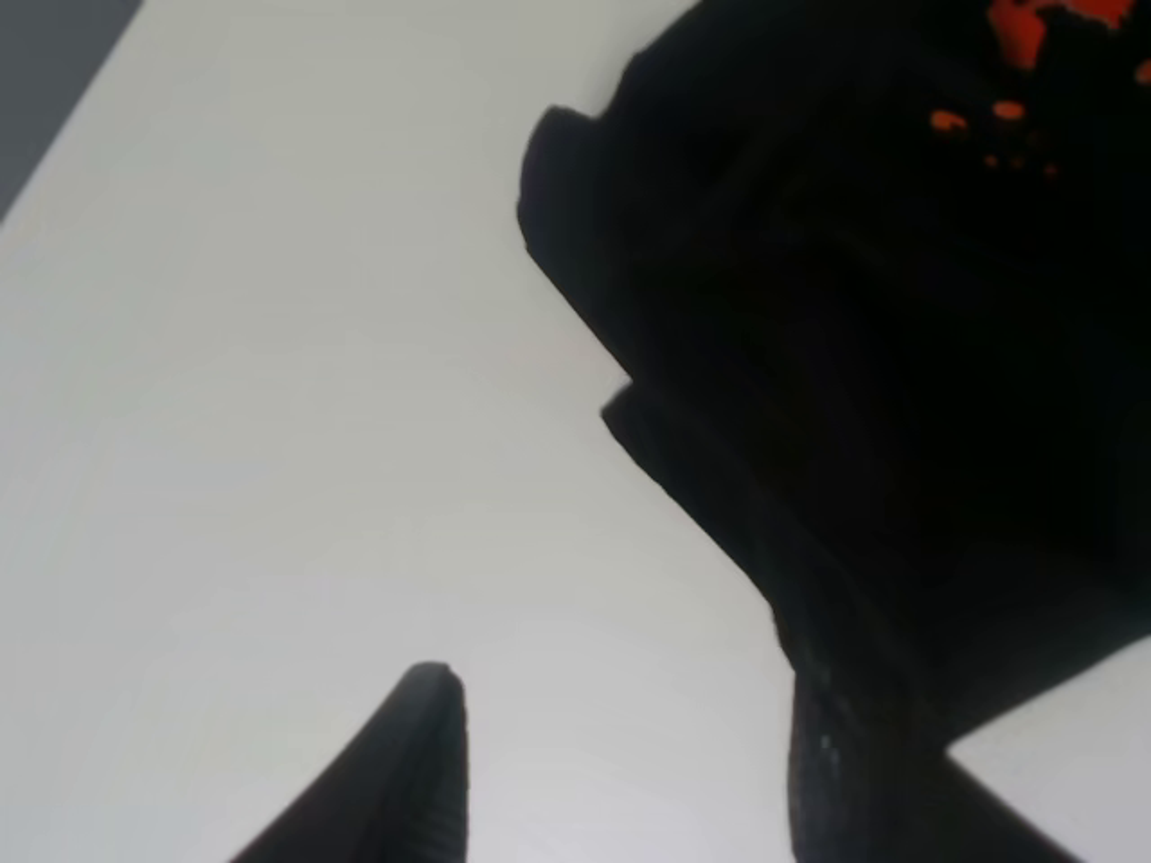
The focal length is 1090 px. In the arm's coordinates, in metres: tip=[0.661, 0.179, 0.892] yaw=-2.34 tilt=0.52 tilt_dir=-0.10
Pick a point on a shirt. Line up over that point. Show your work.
Shirt: at (864, 360)
Spot straight below the gripper: (806, 554)
Error right in the picture ≈ 0.015 m
Error up in the picture ≈ 0.048 m
Picture right, in the arm's axes = (cos(yaw), sin(yaw)) = (cos(-2.34), sin(-2.34)) = (-0.696, -0.718)
Picture up, in the arm's axes = (-sin(yaw), cos(yaw)) = (0.718, -0.696)
Move = error right × picture right + error up × picture up = 0.015 × (-0.696, -0.718) + 0.048 × (0.718, -0.696) = (0.024, -0.044) m
New position = tip + move = (0.661, 0.179) + (0.024, -0.044) = (0.685, 0.135) m
Length of the move = √(0.024² + (-0.044)²) = 0.050 m
Lined up already (within 0.02 m)? 0.050 ≥ 0.02, so no
